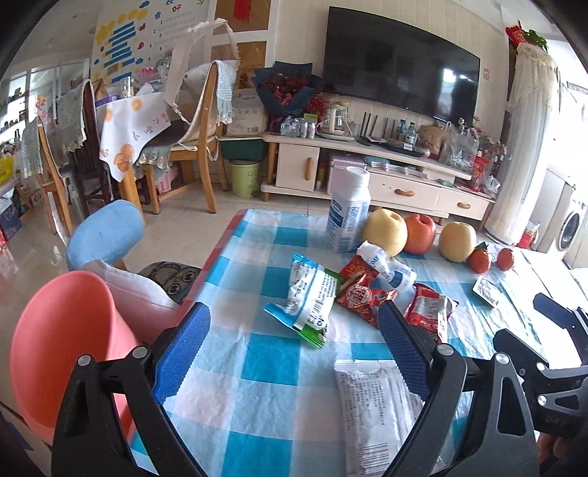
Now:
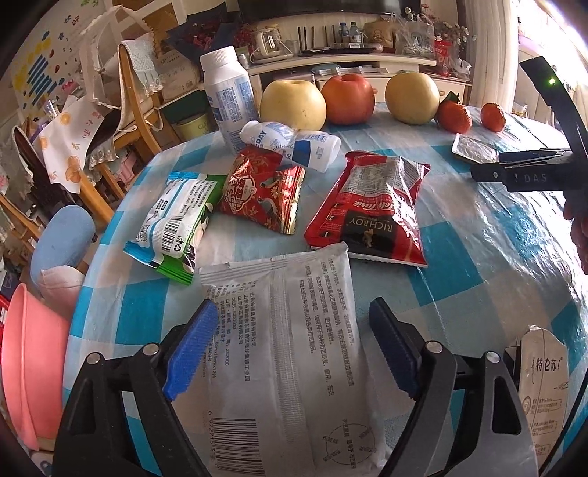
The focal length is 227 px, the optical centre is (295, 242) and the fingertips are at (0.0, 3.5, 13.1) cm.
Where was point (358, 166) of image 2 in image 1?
[422, 296]
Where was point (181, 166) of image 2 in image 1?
[283, 239]
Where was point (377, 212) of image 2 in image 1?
[431, 329]
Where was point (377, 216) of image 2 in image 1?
[431, 331]
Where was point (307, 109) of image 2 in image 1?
[399, 243]
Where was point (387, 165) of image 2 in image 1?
[439, 300]
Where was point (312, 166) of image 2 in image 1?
[398, 289]
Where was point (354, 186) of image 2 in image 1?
[420, 309]
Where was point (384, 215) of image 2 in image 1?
[434, 331]
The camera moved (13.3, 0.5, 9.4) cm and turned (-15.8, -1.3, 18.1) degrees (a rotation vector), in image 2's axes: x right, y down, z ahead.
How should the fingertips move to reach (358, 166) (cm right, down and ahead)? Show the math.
Same point in image 1: (422, 296)
Lens distortion: too large to triangulate
Depth by eye ≈ 18.0 cm
Right of the camera ≈ 5.3 cm
Down from the camera ≈ -6.5 cm
From the fingertips = (right, down, depth) - fingertips = (5.3, -6.5, 18.0) - (0.0, 3.5, 13.1) = (5.3, -10.0, 4.9) cm
Between the fingers? no
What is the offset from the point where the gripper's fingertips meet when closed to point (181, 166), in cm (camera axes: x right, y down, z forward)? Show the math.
Same point in image 1: (283, 239)
Lens distortion: too large to triangulate
Depth by eye ≈ 27.7 cm
Right of the camera ≈ -16.1 cm
Down from the camera ≈ -10.7 cm
From the fingertips = (right, down, depth) - fingertips = (-16.1, -10.7, 27.7) - (0.0, 3.5, 13.1) = (-16.1, -14.2, 14.6) cm
Between the fingers? no
